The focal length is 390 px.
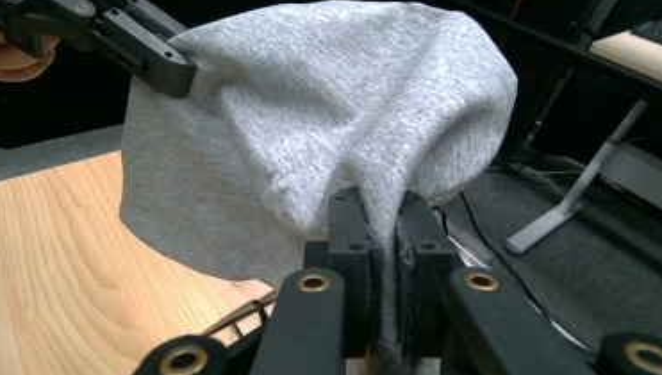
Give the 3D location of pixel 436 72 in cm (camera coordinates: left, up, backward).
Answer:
(-3.5, 3.8, -12.7)

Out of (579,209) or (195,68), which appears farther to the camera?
(579,209)

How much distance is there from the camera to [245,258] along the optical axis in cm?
20.0

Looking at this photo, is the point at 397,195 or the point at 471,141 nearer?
the point at 397,195

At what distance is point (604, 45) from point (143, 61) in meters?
1.155

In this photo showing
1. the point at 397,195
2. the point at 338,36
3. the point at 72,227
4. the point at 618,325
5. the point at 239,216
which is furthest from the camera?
the point at 618,325

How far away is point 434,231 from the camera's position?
8.6 cm

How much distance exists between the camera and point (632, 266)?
1.456 m

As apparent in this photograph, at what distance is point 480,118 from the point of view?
0.135m

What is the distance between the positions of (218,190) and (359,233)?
0.129 meters

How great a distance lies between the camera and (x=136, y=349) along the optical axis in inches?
13.75

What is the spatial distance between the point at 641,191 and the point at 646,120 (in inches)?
11.35

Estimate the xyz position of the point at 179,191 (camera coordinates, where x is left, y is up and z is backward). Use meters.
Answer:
(0.080, -0.002, -0.208)

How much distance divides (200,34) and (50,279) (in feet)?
1.133

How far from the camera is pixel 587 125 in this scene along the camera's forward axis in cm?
174.9

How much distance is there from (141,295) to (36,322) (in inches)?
3.41

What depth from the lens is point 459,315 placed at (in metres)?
0.066

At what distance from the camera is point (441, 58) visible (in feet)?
0.437

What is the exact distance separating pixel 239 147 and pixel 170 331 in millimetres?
270

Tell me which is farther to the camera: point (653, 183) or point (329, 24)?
point (653, 183)

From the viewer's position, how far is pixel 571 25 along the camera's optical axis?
133.2cm

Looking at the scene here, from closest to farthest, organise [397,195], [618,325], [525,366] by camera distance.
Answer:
[525,366], [397,195], [618,325]

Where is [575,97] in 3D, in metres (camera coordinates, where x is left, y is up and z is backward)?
(-1.097, 0.404, -1.703)
